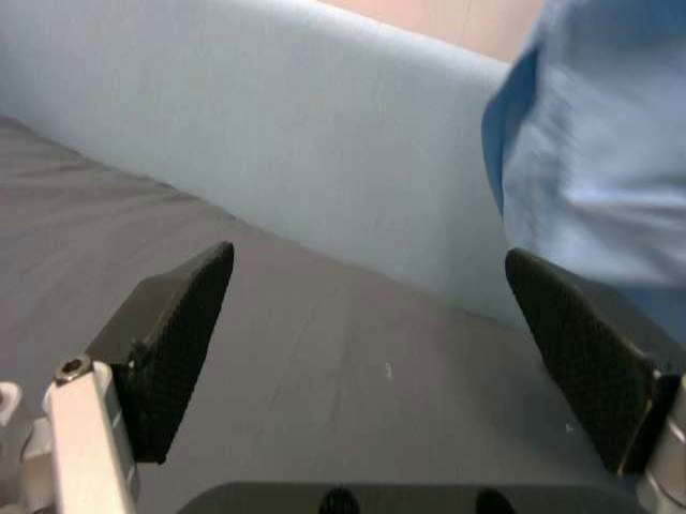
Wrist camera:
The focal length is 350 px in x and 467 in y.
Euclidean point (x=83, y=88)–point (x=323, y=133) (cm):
55
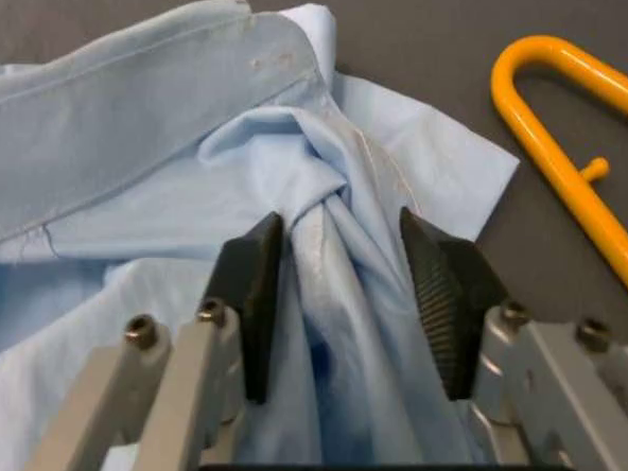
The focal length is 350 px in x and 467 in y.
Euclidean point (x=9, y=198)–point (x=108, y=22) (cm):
20
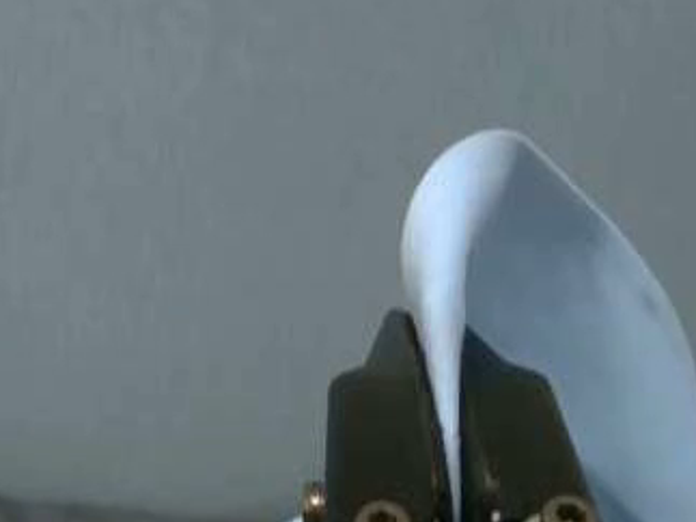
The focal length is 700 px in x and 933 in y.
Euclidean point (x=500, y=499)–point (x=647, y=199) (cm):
43
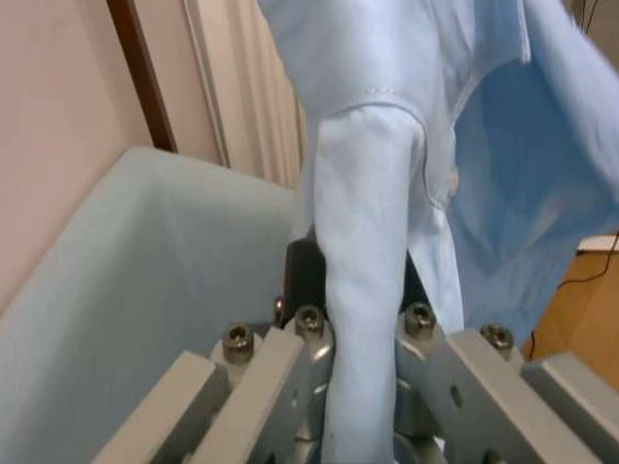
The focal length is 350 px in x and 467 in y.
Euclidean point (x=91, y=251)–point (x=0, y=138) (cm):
16
